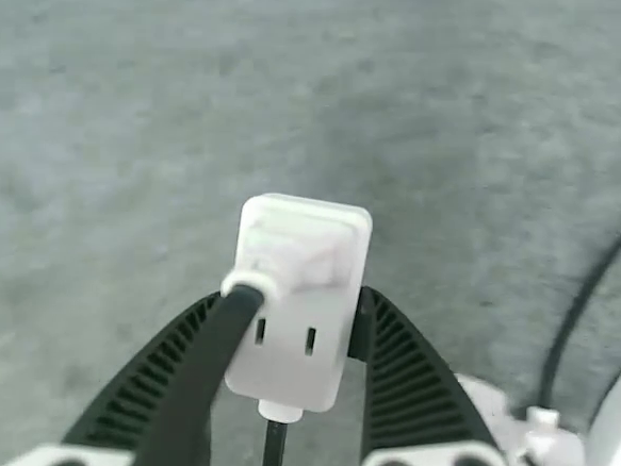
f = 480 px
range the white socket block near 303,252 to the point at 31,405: 0.146 meters
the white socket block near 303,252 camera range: 0.118 meters
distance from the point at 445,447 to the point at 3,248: 0.184 meters
